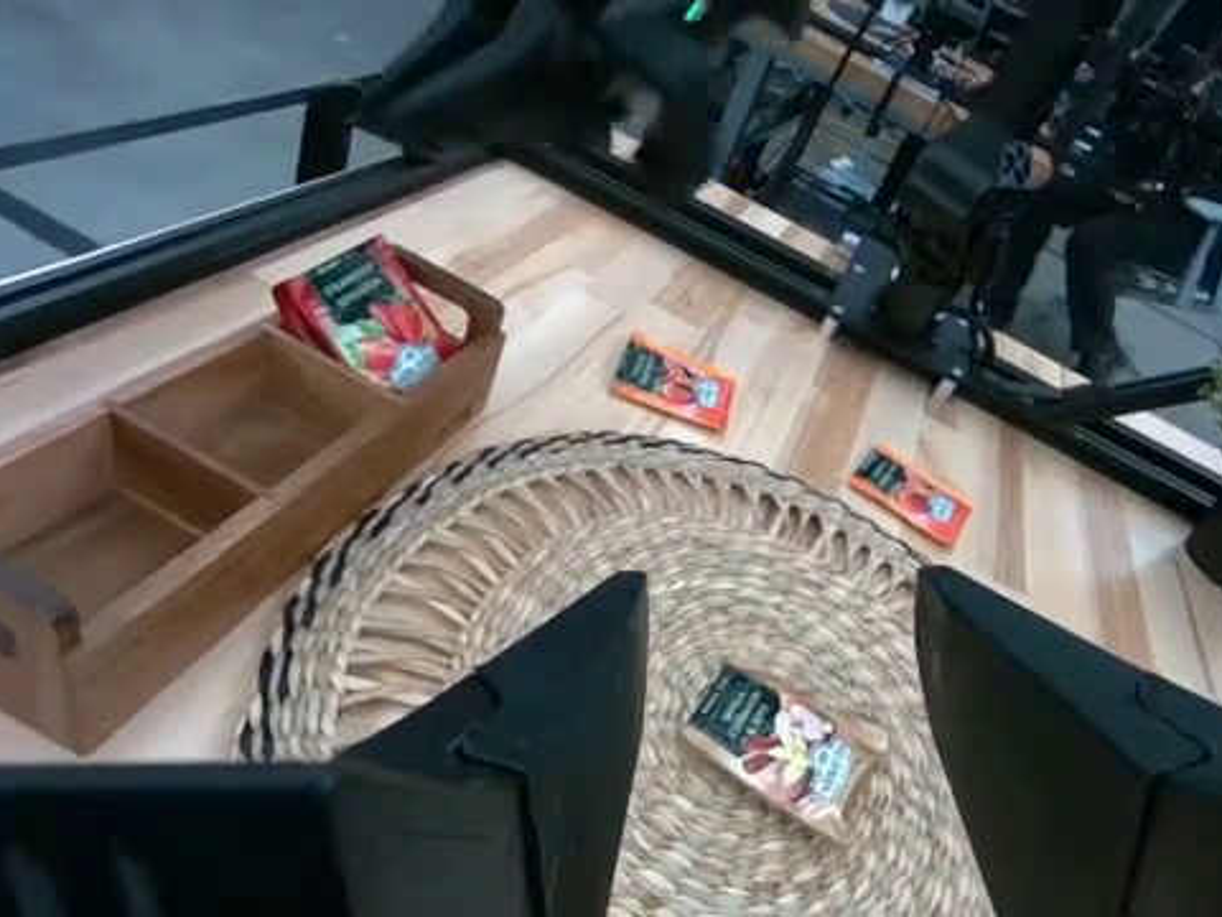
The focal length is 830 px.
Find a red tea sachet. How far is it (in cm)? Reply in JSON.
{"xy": [887, 480], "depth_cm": 53.5}
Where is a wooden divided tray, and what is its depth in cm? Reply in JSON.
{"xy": [100, 546], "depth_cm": 29.2}
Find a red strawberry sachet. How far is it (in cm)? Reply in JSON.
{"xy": [355, 309], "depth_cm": 37.2}
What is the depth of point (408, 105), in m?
0.33
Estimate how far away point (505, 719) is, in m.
0.07
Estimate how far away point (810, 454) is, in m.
0.53
